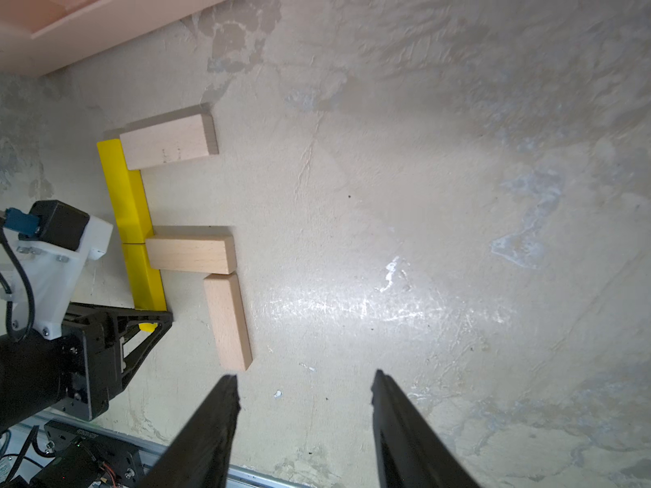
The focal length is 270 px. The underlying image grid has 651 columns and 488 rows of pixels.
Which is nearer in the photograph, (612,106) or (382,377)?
(382,377)

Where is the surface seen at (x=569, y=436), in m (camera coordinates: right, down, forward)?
(0.175, 0.129, 0.213)

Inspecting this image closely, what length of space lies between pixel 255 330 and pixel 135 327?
0.111 metres

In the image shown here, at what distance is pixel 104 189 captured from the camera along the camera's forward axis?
268mm

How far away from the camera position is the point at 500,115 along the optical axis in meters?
0.172

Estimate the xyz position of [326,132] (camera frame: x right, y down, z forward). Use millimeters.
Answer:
(0, -75, 199)

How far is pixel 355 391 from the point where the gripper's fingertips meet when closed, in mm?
174

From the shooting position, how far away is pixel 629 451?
20.5cm

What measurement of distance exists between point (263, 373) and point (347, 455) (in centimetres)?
11.0

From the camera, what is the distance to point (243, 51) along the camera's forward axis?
0.198m

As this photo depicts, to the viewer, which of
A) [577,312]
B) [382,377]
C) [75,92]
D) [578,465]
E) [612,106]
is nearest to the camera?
[382,377]

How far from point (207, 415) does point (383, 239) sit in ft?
0.531

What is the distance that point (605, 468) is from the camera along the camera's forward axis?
212 mm

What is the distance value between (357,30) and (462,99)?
7.8 centimetres

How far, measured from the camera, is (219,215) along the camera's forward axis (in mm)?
239

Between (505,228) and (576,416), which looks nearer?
(505,228)

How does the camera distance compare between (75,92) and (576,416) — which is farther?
(75,92)

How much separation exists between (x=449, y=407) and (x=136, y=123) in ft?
1.161

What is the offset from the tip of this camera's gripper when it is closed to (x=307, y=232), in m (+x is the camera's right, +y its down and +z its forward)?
(-0.009, -0.059, 0.127)

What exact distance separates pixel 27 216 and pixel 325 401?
276 mm

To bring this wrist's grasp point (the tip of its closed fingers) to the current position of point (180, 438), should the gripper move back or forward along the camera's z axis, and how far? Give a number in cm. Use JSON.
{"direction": "back", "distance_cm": 3.0}

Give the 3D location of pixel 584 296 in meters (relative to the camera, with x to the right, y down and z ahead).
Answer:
(0.163, 0.031, 0.187)

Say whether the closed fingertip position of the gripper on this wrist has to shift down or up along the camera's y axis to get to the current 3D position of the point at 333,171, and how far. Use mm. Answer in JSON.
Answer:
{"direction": "up", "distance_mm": 100}

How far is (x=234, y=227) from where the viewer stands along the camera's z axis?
239 mm

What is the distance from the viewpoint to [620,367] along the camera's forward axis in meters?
0.192

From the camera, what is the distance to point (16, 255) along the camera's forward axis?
0.581ft

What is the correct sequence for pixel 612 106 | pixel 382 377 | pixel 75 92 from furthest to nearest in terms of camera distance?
pixel 75 92 > pixel 612 106 > pixel 382 377
